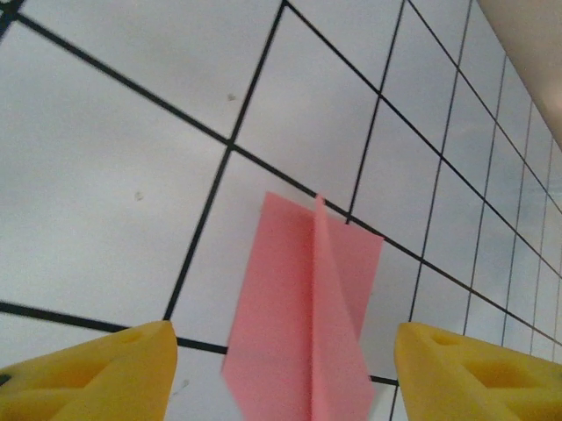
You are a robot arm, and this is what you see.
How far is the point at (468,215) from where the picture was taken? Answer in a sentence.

From where the picture was taken, the point at (468,215) is about 0.351 m away.

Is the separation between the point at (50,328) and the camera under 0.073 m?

nope

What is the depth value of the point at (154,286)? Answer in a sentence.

The distance from the camera to the point at (154,286) is 0.156 m.

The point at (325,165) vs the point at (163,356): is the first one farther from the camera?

yep

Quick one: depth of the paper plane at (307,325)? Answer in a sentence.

Looking through the camera, the paper plane at (307,325) is about 0.212 m away.

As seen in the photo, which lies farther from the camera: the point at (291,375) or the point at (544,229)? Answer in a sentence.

Measured from the camera, the farther of the point at (291,375) and the point at (544,229) is the point at (544,229).

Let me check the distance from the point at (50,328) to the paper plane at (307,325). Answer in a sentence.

The actual distance between the point at (50,328) and the paper plane at (307,325) is close to 0.135 m.

